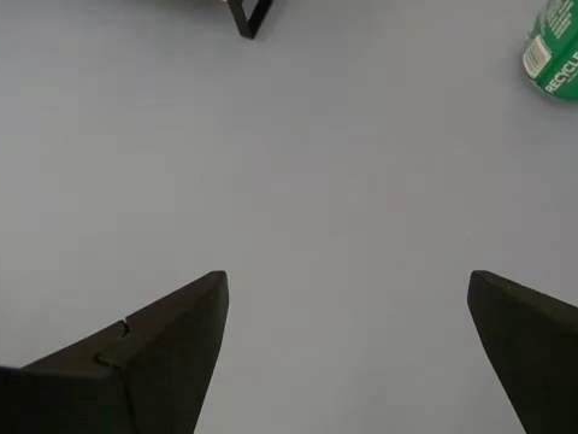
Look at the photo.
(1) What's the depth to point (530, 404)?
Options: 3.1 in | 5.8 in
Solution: 3.1 in
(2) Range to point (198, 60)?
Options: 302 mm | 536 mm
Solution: 302 mm
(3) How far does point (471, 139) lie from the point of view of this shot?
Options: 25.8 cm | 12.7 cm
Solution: 25.8 cm
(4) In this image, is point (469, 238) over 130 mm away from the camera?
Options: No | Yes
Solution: Yes
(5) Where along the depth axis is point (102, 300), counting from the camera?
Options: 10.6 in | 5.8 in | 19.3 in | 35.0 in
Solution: 10.6 in
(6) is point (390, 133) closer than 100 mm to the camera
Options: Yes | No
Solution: No
